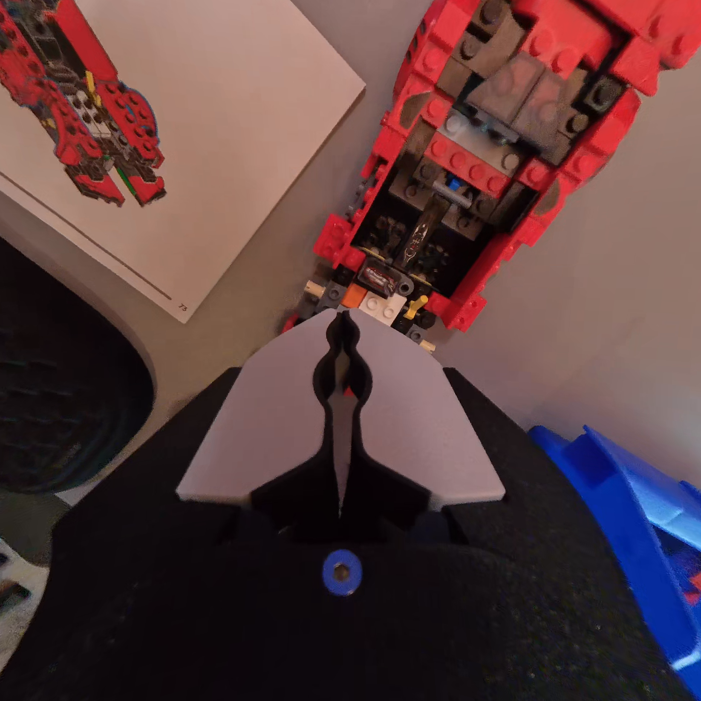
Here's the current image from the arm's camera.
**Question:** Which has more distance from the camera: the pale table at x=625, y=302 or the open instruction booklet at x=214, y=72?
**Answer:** the pale table

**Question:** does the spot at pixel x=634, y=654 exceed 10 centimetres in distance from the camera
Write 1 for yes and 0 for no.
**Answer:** 0

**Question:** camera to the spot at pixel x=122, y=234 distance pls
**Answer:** 14.6 centimetres

